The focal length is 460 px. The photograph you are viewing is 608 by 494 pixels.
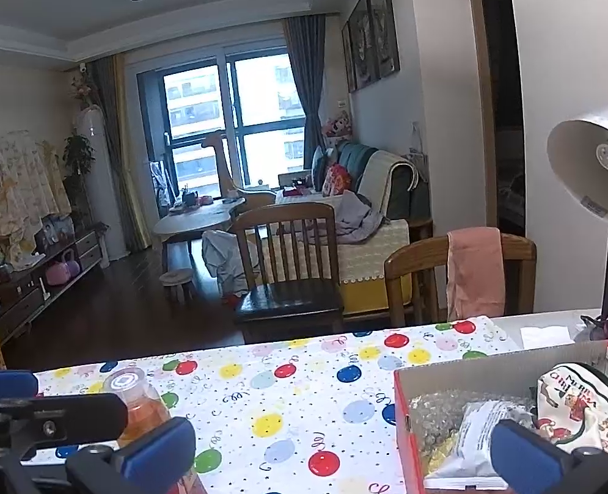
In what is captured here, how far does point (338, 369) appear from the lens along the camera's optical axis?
682mm

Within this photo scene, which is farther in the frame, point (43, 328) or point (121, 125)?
point (121, 125)

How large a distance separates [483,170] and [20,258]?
11.142ft

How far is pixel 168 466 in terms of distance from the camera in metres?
0.114

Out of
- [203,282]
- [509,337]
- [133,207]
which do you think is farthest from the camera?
[133,207]

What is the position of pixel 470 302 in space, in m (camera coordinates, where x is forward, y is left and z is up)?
(1.173, -0.451, -0.144)

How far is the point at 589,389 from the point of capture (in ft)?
1.257

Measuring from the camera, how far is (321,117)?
483.9 centimetres

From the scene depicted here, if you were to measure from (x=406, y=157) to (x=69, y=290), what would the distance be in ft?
10.954

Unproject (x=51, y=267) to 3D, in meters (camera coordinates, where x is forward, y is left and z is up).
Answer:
(3.511, 2.189, -0.098)

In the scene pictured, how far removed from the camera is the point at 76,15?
338.1cm

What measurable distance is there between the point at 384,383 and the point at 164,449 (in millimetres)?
550

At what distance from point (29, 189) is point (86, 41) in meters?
1.766

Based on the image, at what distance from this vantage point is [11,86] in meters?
3.403

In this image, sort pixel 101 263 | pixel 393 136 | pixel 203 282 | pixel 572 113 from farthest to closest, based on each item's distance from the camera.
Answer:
pixel 101 263 > pixel 203 282 > pixel 393 136 > pixel 572 113

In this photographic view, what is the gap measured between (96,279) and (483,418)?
4416 mm

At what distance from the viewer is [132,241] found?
15.937ft

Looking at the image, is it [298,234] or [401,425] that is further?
[298,234]

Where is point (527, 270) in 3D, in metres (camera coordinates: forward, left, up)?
(1.156, -0.616, -0.050)

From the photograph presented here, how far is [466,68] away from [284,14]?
106.33 inches

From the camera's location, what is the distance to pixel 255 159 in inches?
197.81

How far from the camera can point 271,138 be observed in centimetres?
497.6
